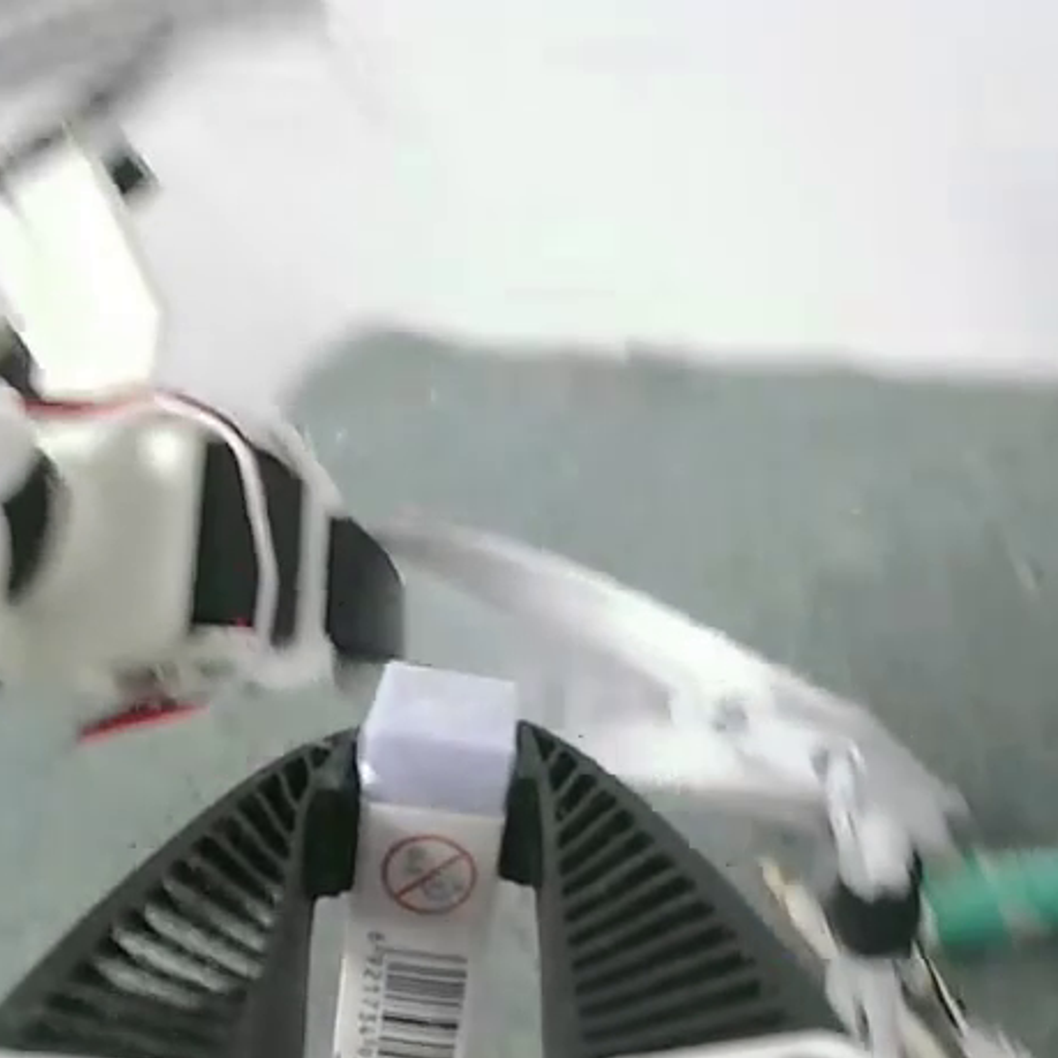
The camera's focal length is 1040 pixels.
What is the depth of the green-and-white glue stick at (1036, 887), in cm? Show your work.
Real size ≈ 2.4 cm
Opposite edges: (1029, 852), (1046, 933)
Apparent size = √((1046 − 1029)² + (933 − 852)²) = 83 px
Distance from the camera = focal length × real size ÷ apparent size = 1040 × 2.4 ÷ 83 = 30.1 cm
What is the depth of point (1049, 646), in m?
0.372
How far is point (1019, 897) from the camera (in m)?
0.308
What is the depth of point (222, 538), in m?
0.169
